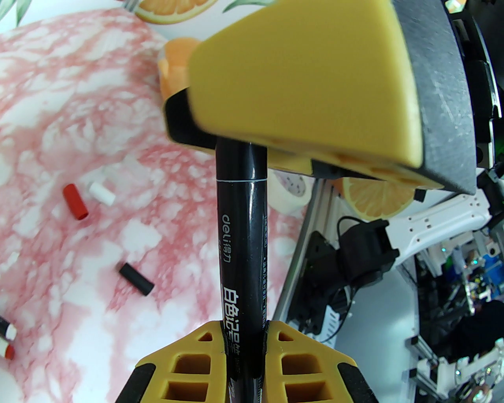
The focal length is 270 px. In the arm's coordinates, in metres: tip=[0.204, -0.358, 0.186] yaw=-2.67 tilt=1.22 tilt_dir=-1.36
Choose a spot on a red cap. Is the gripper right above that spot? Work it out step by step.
Red cap: at (71, 193)
Where the gripper would land: (124, 347)
Offset right in the image ≈ -0.091 m
Offset up in the image ≈ 0.135 m
Image right, in the arm's axes = (cos(yaw), sin(yaw)) = (cos(-2.67), sin(-2.67)) = (-0.891, -0.454)
Image up, in the arm's axes = (-sin(yaw), cos(yaw)) = (0.454, -0.891)
Move = offset right × image right + offset up × image up = -0.091 × (-0.891, -0.454) + 0.135 × (0.454, -0.891) = (0.142, -0.079) m
New position = tip + move = (0.204, -0.358) + (0.142, -0.079) = (0.346, -0.437) m
Length of the move = √(0.142² + (-0.079)²) = 0.162 m
Lined up (within 0.02 m)? 0.162 ≥ 0.02, so no
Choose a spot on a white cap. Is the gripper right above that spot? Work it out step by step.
White cap: at (99, 191)
Where the gripper would land: (124, 347)
Offset right in the image ≈ -0.062 m
Offset up in the image ≈ 0.152 m
Image right, in the arm's axes = (cos(yaw), sin(yaw)) = (cos(-2.67), sin(-2.67)) = (-0.891, -0.454)
Image up, in the arm's axes = (-sin(yaw), cos(yaw)) = (0.454, -0.891)
Move = offset right × image right + offset up × image up = -0.062 × (-0.891, -0.454) + 0.152 × (0.454, -0.891) = (0.124, -0.107) m
New position = tip + move = (0.204, -0.358) + (0.124, -0.107) = (0.328, -0.465) m
Length of the move = √(0.124² + (-0.107)²) = 0.164 m
Lined up (within 0.02 m)? 0.164 ≥ 0.02, so no
